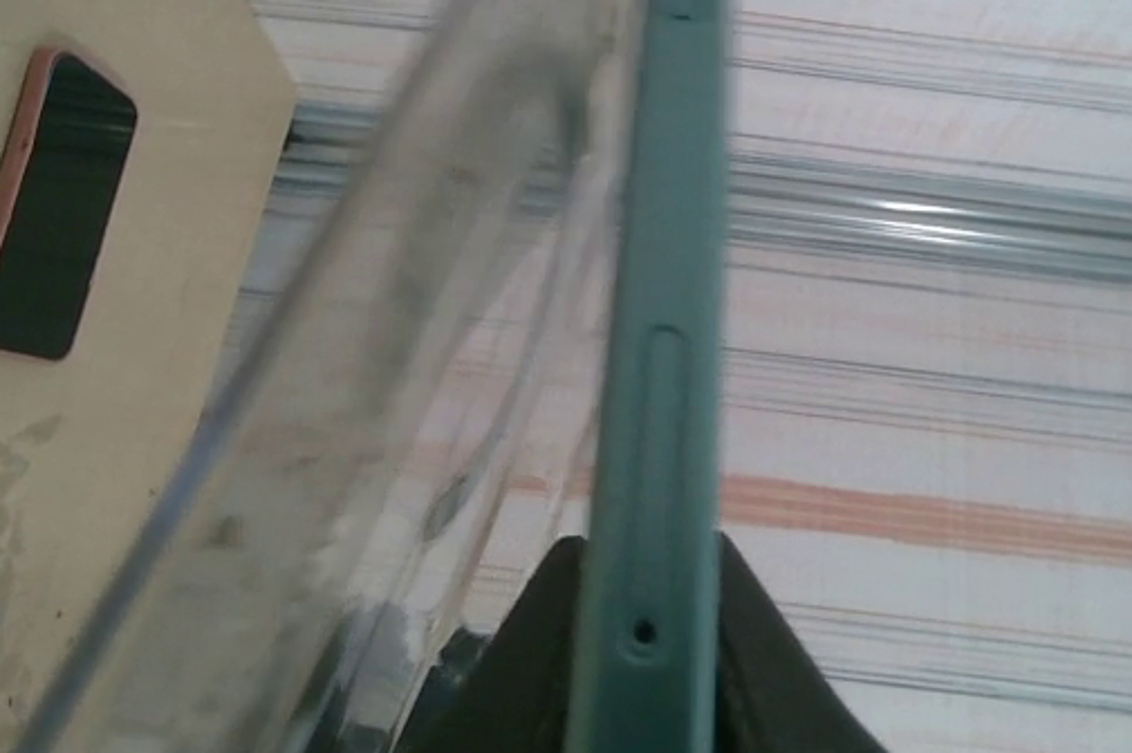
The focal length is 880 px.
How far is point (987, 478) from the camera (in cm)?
68.9
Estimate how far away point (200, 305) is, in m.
0.60
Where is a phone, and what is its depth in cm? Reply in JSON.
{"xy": [75, 124], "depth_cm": 43.3}
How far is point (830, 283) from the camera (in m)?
0.74
